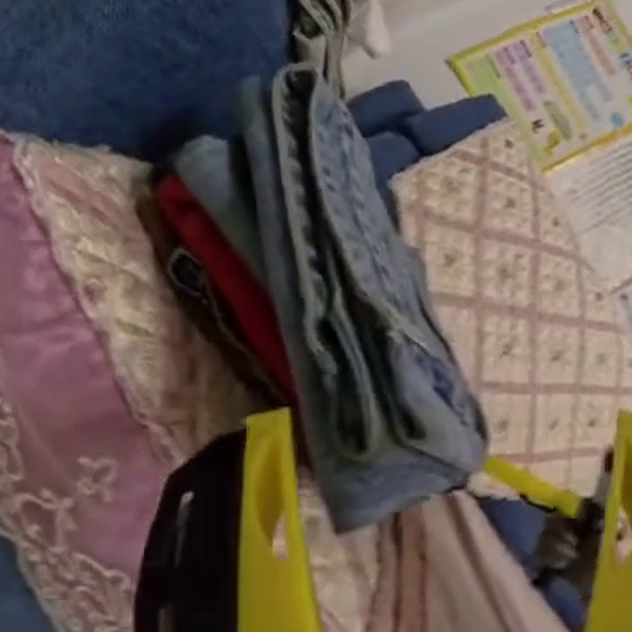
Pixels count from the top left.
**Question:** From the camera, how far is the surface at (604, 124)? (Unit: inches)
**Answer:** 64.6

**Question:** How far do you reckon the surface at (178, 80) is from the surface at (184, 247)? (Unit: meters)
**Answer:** 0.182

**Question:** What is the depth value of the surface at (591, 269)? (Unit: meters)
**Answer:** 1.324

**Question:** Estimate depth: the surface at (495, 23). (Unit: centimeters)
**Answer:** 166.0

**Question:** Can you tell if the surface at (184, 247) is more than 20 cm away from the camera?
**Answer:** yes

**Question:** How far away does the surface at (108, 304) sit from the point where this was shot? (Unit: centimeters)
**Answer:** 39.9

